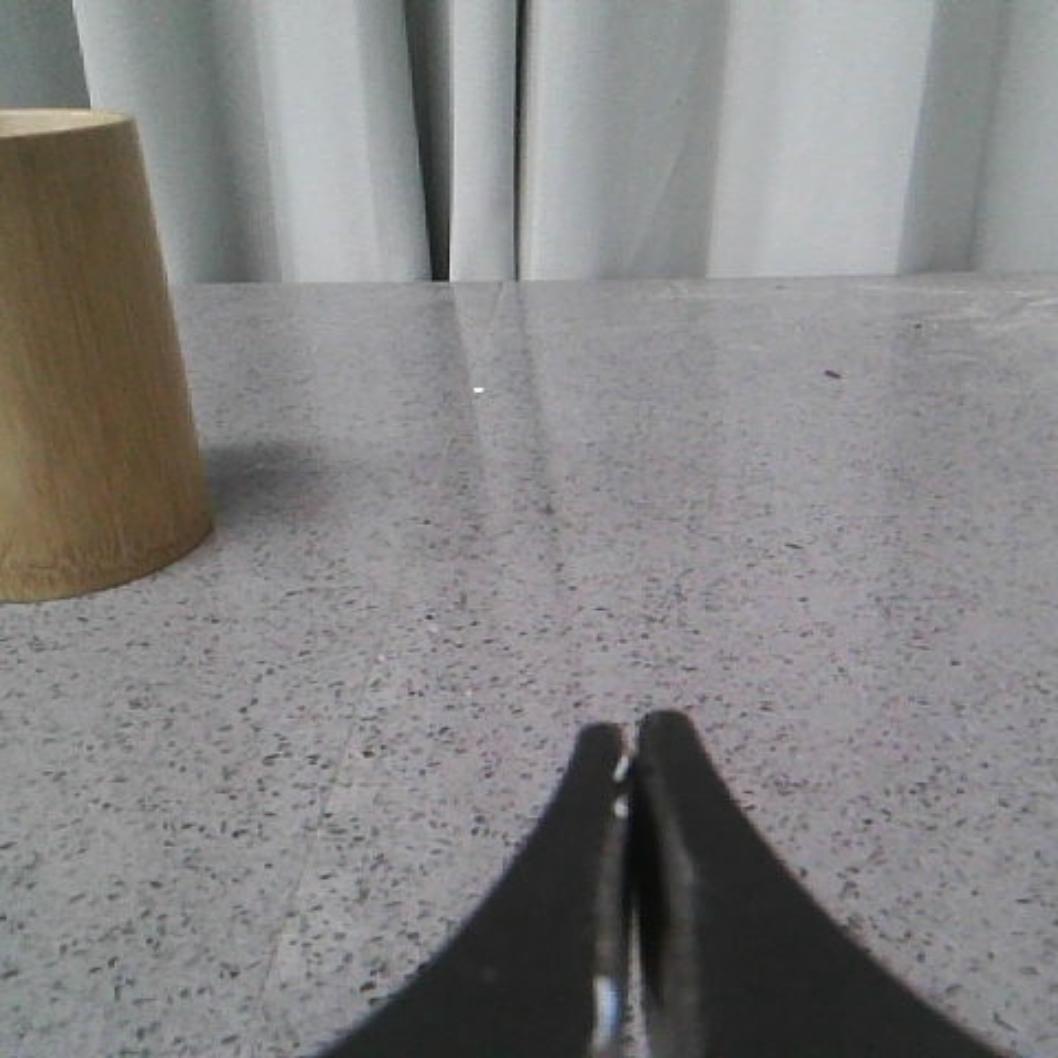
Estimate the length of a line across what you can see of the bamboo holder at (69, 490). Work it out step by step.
Actual size ~ 14.4 cm
Edge pixels: (70, 111), (70, 594)
Size in pixels = 594 - 111 = 483 px
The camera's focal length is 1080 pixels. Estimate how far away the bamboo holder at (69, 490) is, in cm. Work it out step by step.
Depth = focal length * actual size / size in pixels = 1080 * 14.4 / 483 = 32.2 cm
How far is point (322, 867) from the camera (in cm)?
22.1
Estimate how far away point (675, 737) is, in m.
0.11
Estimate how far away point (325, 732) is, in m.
0.26
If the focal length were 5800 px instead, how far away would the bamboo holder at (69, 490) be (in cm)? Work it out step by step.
Depth = focal length * actual size / size in pixels = 5800 * 14.4 / 483 = 172.9 cm
